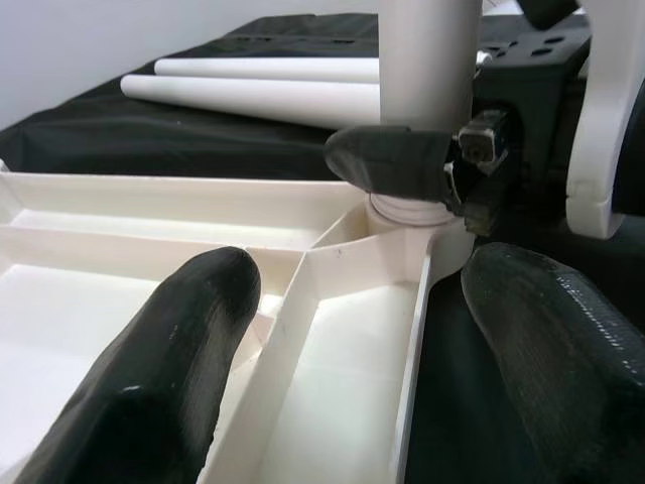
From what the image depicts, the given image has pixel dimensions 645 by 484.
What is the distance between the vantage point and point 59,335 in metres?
0.218

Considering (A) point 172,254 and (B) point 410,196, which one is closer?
(B) point 410,196

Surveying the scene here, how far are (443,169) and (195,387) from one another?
0.103m

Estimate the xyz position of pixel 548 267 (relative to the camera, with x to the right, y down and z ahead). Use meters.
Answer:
(0.041, 0.005, 0.075)

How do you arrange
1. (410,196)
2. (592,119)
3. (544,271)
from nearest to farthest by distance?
(544,271) < (592,119) < (410,196)

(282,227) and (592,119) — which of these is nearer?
(592,119)

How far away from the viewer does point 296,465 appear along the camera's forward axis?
146mm

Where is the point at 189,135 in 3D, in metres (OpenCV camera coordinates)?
(-0.122, -0.091, 0.358)

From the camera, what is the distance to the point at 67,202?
277 millimetres

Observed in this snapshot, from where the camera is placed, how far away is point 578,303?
0.216 feet

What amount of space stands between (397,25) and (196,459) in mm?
147

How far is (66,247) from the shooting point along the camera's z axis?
0.244 m

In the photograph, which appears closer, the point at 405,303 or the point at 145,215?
the point at 405,303

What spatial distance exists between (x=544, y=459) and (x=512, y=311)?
1.00 inches

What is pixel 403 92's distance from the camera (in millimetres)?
157

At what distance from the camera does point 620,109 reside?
106 millimetres

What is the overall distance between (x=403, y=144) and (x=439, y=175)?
0.063 feet

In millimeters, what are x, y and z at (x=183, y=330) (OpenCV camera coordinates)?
(-23, 14, 63)

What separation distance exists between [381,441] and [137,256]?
0.540ft

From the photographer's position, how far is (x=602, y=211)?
11.8cm

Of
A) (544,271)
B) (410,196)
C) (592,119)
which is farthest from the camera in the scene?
(410,196)

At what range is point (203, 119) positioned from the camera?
0.387 metres
